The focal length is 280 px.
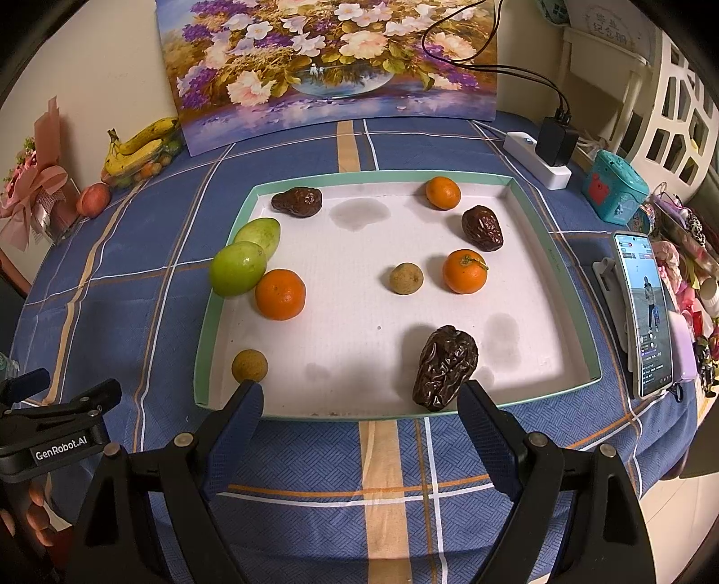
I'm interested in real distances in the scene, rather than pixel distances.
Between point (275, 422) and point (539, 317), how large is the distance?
223mm

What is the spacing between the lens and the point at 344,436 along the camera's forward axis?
16.9 centimetres

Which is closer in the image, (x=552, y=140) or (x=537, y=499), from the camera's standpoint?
(x=537, y=499)

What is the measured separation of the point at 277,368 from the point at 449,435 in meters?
0.131

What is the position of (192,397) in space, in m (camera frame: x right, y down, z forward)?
(-0.134, 0.072, 0.185)

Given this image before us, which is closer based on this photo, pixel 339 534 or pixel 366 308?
pixel 339 534

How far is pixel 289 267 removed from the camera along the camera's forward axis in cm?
23.9

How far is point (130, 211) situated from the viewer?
0.338 metres

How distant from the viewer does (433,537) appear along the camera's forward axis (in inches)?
4.96

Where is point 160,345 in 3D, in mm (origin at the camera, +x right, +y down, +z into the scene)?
(-188, 35, 211)

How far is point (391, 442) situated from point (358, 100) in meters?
0.485

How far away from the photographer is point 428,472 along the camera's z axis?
15.1 centimetres

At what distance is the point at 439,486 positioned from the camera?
14.5cm

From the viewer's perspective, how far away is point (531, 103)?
0.402 meters

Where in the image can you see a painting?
(332, 63)

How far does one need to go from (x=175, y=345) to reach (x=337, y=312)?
0.154 metres

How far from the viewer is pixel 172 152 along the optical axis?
1.333 feet

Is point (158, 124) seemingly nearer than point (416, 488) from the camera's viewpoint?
No
